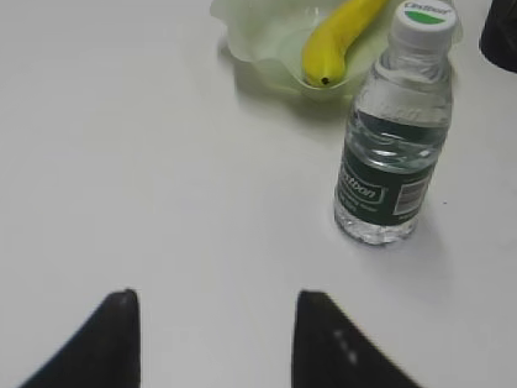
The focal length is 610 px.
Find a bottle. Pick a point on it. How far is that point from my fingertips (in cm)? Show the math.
Where the fingertips would meet: pixel (215, 349), depth ≈ 12.0 cm
Bottle: pixel (400, 119), depth ≈ 34.4 cm
Forward = object depth - fingertip depth = 34.4 - 12.0 = 22.4 cm
Right of the fingertips ≈ 11.0 cm
Down from the fingertips ≈ -6.4 cm
Straight-line distance = √(forward² + right² + down²) = √(22.4² + 11.0² + (-6.4)²) = 25.8 cm
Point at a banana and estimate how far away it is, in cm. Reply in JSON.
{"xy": [326, 48], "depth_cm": 48.8}
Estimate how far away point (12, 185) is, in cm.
47.8
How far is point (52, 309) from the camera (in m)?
0.401
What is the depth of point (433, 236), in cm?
42.6
